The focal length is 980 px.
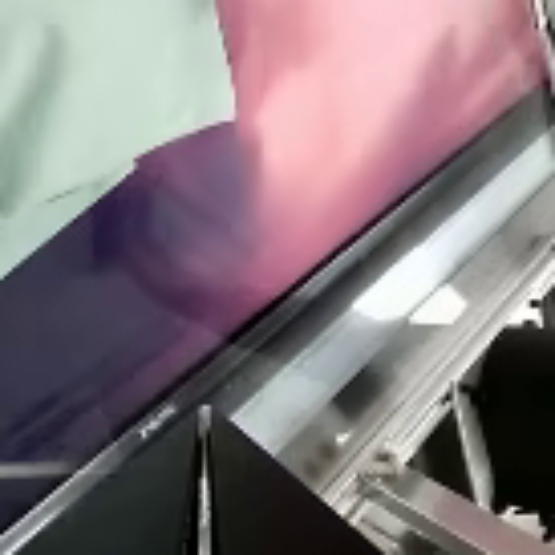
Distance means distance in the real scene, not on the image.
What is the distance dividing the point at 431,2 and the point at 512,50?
0.125m

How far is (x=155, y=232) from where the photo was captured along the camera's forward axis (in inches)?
18.58

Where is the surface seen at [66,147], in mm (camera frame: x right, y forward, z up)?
(-92, 423, 57)

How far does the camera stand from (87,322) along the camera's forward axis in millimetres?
441

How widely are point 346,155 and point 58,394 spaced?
249 millimetres

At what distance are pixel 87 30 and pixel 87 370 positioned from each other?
0.153 metres

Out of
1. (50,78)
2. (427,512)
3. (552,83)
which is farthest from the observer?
(552,83)

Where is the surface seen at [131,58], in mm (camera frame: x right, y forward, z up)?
(-67, 449, 101)

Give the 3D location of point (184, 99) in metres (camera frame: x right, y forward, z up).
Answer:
(-0.046, 0.479, 0.088)

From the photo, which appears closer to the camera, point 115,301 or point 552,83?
point 115,301

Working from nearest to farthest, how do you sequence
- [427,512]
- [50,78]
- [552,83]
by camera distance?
[50,78] < [427,512] < [552,83]

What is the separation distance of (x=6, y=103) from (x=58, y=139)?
0.102ft

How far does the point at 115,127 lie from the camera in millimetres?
445

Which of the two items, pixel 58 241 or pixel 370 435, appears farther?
pixel 370 435

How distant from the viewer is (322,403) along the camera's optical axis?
1.953ft

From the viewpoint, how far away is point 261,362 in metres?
0.546

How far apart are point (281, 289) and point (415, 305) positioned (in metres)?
0.149

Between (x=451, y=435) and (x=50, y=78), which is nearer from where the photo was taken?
(x=50, y=78)

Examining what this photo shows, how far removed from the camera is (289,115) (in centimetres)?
54.6

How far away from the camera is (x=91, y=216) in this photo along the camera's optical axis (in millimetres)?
438

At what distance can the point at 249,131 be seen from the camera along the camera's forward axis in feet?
1.708

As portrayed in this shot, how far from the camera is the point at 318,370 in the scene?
59.0cm

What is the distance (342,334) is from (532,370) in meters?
0.174
